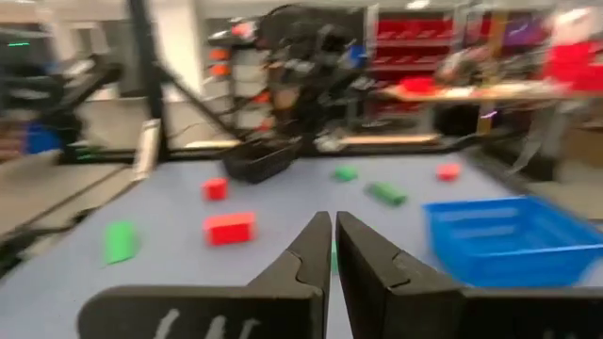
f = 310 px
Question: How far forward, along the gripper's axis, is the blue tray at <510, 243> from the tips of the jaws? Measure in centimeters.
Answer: 23.6 cm

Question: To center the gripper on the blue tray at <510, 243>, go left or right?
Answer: right

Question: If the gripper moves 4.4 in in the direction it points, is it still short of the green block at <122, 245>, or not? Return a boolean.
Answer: true

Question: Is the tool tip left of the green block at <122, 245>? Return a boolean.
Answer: false

